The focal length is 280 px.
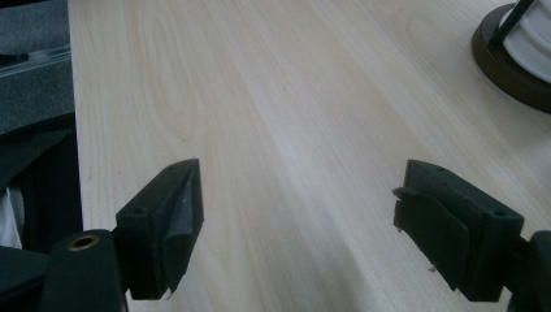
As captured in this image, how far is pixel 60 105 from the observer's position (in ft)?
3.070

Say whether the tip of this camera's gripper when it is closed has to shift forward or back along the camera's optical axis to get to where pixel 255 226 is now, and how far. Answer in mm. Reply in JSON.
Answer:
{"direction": "forward", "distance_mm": 29}

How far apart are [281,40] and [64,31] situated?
1.302 meters

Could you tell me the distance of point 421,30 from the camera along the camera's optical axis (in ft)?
0.724

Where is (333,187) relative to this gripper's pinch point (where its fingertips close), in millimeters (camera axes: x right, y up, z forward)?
(23, -11, 40)

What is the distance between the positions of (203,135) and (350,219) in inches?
3.78

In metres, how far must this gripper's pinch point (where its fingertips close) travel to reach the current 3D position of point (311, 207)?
0.041

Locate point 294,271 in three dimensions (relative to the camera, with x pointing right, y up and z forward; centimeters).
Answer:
(0.9, -5.4, 13.1)

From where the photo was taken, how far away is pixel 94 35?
217mm

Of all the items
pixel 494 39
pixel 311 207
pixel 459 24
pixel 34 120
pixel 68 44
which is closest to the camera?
pixel 311 207

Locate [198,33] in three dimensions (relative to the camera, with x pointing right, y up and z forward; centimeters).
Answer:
(-6.0, 9.5, 21.9)

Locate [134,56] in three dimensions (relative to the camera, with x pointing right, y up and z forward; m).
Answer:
(-0.103, 0.073, 0.205)

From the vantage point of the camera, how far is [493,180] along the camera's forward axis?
154mm

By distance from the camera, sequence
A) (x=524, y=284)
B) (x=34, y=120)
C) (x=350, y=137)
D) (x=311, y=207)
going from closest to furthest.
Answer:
(x=524, y=284) → (x=311, y=207) → (x=350, y=137) → (x=34, y=120)

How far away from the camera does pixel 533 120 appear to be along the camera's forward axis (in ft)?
0.575

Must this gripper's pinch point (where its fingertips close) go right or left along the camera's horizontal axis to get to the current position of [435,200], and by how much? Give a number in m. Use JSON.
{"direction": "right", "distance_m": 0.036}

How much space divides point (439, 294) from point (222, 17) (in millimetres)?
234

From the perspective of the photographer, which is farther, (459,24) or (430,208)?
(459,24)

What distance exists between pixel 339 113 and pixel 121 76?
15.1 cm

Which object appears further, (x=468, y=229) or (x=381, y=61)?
(x=381, y=61)

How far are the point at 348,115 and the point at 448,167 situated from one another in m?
0.064

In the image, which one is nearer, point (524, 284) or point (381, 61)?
point (524, 284)

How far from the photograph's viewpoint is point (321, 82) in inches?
7.57

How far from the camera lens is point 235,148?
0.542ft

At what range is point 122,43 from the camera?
212 mm

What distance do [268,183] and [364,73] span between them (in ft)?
0.352

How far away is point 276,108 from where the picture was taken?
18.0 centimetres
